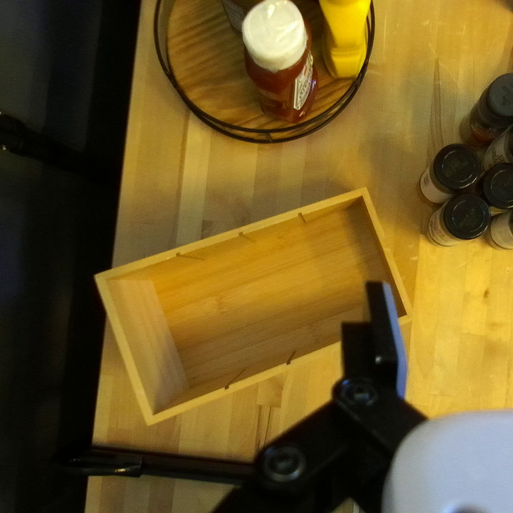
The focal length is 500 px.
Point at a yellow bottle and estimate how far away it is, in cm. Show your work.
Position in the image: (341, 61)
Opposite edges: (324, 38), (366, 38)
Apparent size = 366 − 324 = 42 px
Actual size ≈ 4.4 cm
Depth = focal length × actual size / apparent size = 500 × 4.4 / 42 = 52.4 cm
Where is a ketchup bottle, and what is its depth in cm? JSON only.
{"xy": [274, 31], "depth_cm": 39.9}
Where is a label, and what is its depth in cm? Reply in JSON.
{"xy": [303, 80], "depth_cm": 47.1}
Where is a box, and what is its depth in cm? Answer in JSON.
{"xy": [227, 307], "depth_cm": 57.2}
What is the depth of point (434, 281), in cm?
57.4
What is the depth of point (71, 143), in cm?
75.5
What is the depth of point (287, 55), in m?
0.416
